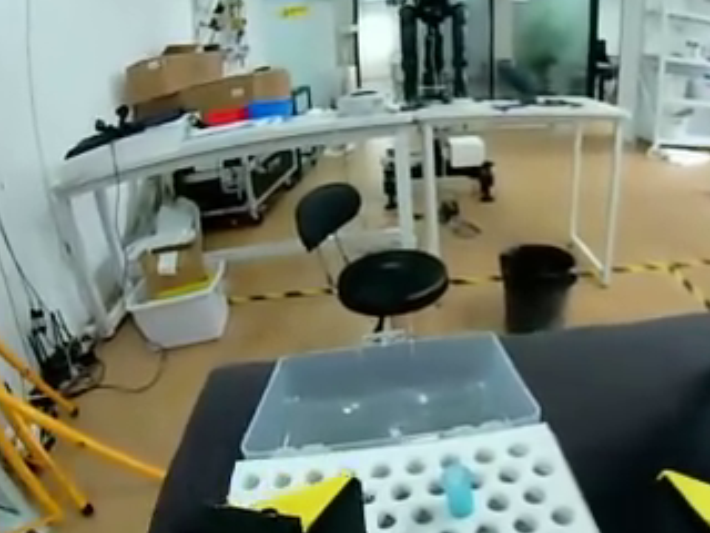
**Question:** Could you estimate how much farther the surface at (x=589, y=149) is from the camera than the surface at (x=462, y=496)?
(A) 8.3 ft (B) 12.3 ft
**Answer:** (B)

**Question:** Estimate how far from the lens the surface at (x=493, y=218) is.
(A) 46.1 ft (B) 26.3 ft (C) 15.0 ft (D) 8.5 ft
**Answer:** (D)

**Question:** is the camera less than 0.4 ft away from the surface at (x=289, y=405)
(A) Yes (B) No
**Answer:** (B)

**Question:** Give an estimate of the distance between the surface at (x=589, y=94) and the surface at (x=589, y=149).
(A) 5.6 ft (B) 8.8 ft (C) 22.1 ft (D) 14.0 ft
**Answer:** (A)

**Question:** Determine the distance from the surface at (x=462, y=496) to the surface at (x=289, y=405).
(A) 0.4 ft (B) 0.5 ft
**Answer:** (B)

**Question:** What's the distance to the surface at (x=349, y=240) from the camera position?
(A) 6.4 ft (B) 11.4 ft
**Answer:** (A)

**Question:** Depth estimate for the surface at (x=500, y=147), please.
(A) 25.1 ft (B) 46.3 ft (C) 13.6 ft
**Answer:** (C)

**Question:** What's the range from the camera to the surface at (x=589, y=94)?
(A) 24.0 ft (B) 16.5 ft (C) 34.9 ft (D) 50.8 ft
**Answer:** (B)

